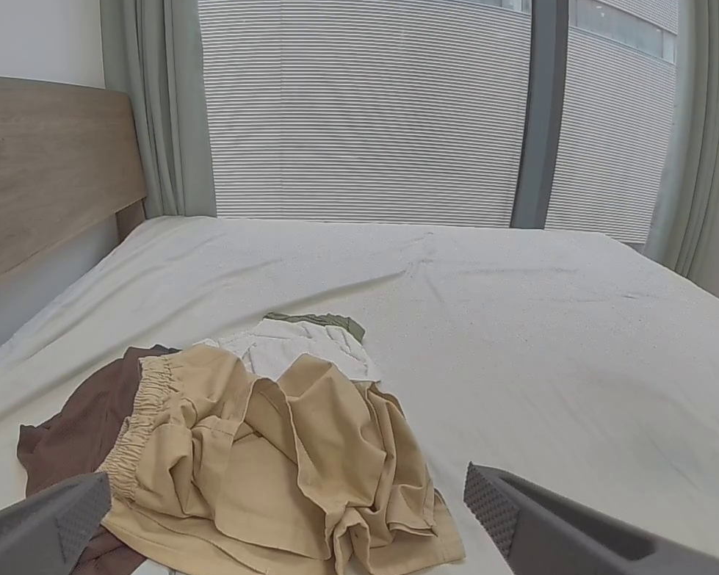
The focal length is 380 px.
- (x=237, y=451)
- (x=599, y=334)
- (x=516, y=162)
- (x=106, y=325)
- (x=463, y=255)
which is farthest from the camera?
(x=516, y=162)

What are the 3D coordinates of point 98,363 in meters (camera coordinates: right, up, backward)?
(-0.385, -0.117, -0.477)

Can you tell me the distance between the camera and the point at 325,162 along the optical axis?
1.470 meters

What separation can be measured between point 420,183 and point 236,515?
1490 millimetres

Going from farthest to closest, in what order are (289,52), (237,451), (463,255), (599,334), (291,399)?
(289,52)
(463,255)
(599,334)
(291,399)
(237,451)

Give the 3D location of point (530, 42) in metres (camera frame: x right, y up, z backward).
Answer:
(0.777, 1.029, -1.437)

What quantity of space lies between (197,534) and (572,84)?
6.256 ft

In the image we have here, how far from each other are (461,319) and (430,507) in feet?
1.504

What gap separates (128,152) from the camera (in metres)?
1.084

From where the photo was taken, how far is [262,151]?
140.2cm

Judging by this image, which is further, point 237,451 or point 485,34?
point 485,34

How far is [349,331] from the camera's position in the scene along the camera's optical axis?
2.074 ft

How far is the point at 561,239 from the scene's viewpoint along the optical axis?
1.455m

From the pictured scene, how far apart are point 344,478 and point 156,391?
0.195 meters

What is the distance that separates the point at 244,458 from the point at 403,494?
6.13 inches

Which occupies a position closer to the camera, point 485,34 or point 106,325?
point 106,325

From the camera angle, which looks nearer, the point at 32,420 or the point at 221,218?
the point at 32,420

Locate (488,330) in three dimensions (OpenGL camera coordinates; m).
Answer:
(0.251, -0.081, -0.735)

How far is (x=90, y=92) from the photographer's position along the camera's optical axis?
0.825 metres

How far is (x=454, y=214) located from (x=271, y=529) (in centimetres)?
155.8

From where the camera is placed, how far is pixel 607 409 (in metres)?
0.539

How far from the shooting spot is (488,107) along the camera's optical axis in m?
1.524

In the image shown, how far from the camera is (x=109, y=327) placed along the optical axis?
1.896 feet
